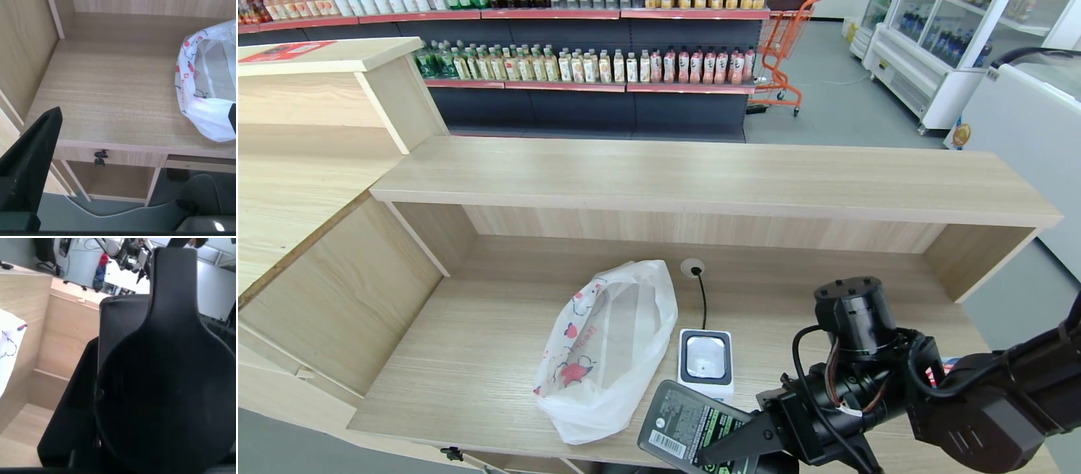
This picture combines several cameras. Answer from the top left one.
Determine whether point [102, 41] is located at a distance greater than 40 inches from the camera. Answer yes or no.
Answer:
No.
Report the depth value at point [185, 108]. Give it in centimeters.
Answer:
41.3 centimeters.
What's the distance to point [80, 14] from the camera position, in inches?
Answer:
27.1 inches.
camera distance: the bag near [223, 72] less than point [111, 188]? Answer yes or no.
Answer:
Yes.
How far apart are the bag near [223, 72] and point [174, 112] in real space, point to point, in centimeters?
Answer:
18.5 centimeters.
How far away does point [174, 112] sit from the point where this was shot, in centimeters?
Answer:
46.8 centimeters.
